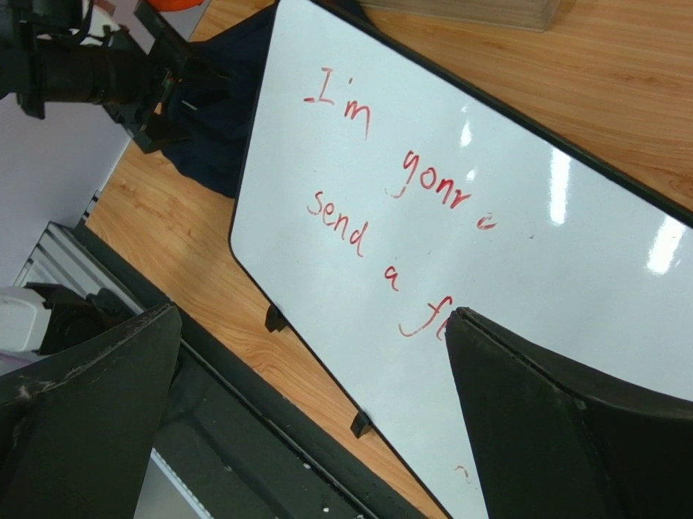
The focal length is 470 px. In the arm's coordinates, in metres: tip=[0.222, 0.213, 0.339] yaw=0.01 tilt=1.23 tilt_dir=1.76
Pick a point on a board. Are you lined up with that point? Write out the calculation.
Board: at (421, 210)
Where the gripper would land if lowered straight down: (473, 372)
Error right in the picture ≈ -0.002 m
Error up in the picture ≈ 0.103 m
Picture right, in the arm's axes = (cos(yaw), sin(yaw)) = (cos(0.01), sin(0.01)) = (1.000, 0.010)
Picture up, in the arm's axes = (-sin(yaw), cos(yaw)) = (-0.010, 1.000)
Move = error right · picture right + error up · picture up = -0.002 · (1.000, 0.010) + 0.103 · (-0.010, 1.000) = (-0.003, 0.103) m
Goal = tip + move = (0.222, 0.213) + (-0.003, 0.103) = (0.219, 0.316) m
Length of the move = √((-0.003)² + 0.103²) = 0.103 m
Lined up (within 0.02 m)? 0.103 ≥ 0.02, so no
